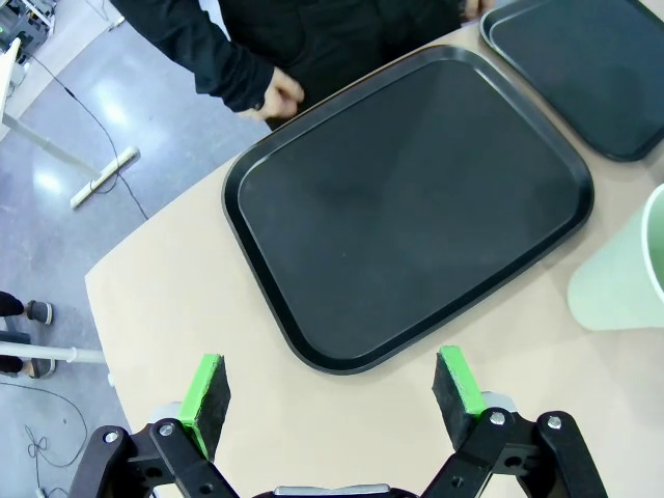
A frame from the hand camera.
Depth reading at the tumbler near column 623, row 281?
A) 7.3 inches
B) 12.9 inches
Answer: A
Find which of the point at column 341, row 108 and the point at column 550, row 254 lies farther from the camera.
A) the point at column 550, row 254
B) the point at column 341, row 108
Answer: B
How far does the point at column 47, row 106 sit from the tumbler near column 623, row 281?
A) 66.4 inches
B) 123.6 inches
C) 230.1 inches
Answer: B
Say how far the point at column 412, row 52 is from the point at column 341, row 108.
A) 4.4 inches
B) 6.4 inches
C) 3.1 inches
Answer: A
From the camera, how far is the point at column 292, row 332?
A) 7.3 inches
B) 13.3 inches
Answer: B
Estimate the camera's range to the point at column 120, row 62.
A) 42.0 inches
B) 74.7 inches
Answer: B
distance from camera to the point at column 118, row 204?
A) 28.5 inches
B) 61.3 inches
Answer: B
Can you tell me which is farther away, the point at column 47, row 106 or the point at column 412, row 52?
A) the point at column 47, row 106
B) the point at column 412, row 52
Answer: A
